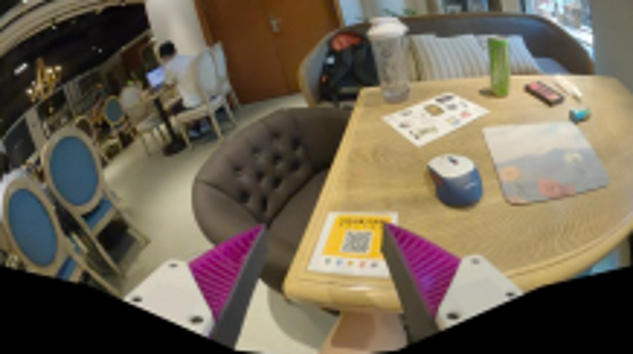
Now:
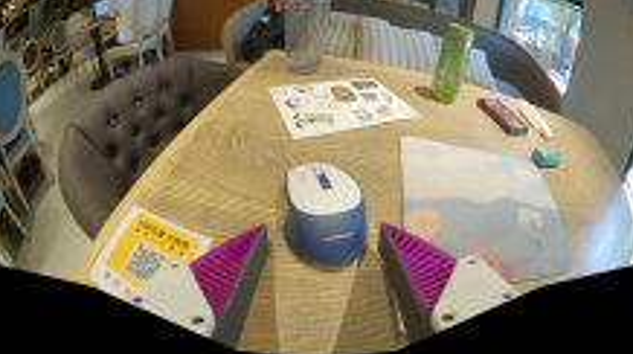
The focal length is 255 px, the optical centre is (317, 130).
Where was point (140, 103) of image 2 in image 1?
[258, 153]
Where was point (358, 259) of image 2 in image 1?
[481, 199]
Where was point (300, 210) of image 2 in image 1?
[446, 177]
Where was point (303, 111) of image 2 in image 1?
[414, 128]
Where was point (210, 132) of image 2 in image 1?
[359, 155]
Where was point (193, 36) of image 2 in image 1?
[256, 88]
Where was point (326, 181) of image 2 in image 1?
[453, 160]
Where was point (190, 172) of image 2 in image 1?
[360, 182]
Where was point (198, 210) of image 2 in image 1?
[380, 201]
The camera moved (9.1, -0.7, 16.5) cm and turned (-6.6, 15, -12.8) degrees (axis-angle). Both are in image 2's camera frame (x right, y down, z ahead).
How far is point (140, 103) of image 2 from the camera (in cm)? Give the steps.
In image 1: (258, 153)
Lens distortion: too large to triangulate
Depth ≈ 57.1 cm
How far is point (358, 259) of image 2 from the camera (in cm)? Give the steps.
In image 1: (481, 199)
Lens distortion: too large to triangulate
Depth ≈ 19.3 cm
